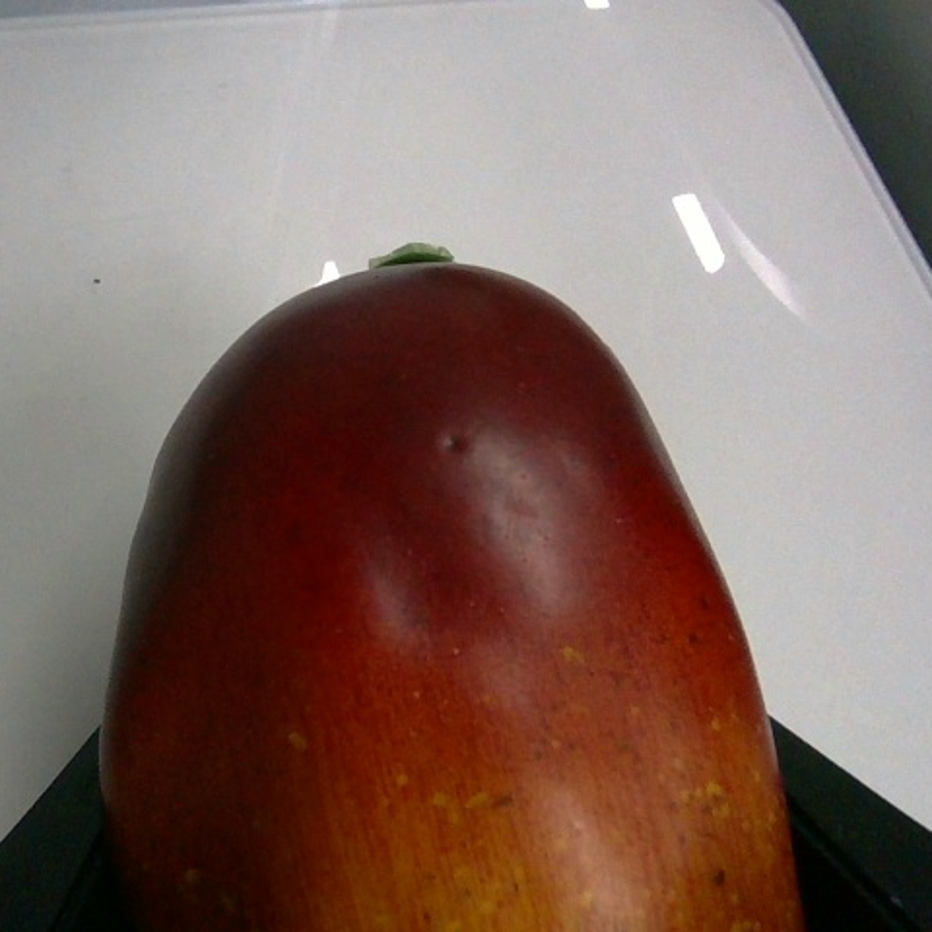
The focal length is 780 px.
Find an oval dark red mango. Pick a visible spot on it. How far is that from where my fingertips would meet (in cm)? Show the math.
Where the fingertips would meet: pixel (418, 659), depth ≈ 10.0 cm
Oval dark red mango: pixel (435, 680), depth ≈ 6.0 cm
Ahead = object depth - fingertip depth = 6.0 - 10.0 = -4.0 cm
Right of the fingertips ≈ -0.2 cm
Down from the fingertips ≈ -0.7 cm
Total distance = √(ahead² + right² + down²) = √((-4.0)² + (-0.2)² + (-0.7)²) = 4.1 cm
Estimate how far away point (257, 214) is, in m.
0.15
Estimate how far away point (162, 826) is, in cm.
6.3
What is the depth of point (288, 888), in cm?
5.7
